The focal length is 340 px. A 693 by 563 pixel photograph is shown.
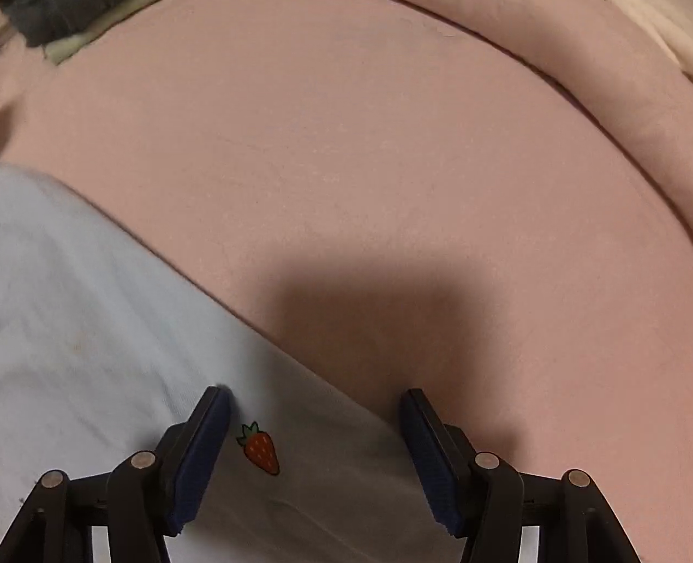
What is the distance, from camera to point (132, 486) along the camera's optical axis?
5.3 cm

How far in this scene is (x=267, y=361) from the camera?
0.339 ft

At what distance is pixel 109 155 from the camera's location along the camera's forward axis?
119 mm

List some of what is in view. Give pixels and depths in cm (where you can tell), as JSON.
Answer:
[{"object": "rolled pink duvet", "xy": [645, 126]}, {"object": "pants", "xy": [43, 345], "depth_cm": 9.2}]

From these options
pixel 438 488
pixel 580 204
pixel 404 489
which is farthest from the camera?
pixel 580 204

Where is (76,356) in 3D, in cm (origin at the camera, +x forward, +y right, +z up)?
(9.4, -10.0, -2.6)

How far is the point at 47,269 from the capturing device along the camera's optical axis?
101mm

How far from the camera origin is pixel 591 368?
4.48 inches

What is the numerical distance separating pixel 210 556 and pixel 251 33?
0.247 m

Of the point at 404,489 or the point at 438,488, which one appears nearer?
the point at 438,488

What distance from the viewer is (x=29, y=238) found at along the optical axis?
10.2cm

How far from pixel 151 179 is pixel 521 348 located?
0.161 metres

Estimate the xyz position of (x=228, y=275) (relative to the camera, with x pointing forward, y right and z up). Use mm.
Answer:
(111, -40, 2)

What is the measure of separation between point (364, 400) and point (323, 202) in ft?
0.236

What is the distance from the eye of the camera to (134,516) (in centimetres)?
4.5

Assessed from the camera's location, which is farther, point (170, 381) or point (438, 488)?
point (170, 381)

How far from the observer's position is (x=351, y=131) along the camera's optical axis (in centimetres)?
13.7

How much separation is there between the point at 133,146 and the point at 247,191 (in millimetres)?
64
